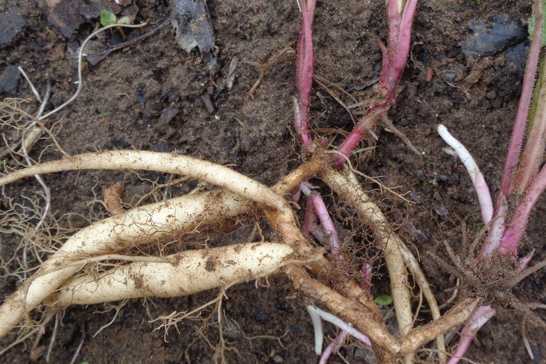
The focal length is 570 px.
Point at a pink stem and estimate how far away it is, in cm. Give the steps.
Pixel: (523, 102)
Opposite edges: (504, 195), (539, 1)
Size in pixels = √((539 − 504)² + (195 − 1)²) = 197 px
Actual size ≈ 5.9 cm
Distance from the camera = focal length × actual size ÷ size in pixels = 570 × 5.9 ÷ 197 = 17.1 cm
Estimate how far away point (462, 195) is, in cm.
18.7
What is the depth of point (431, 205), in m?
0.19
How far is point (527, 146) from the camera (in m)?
0.17
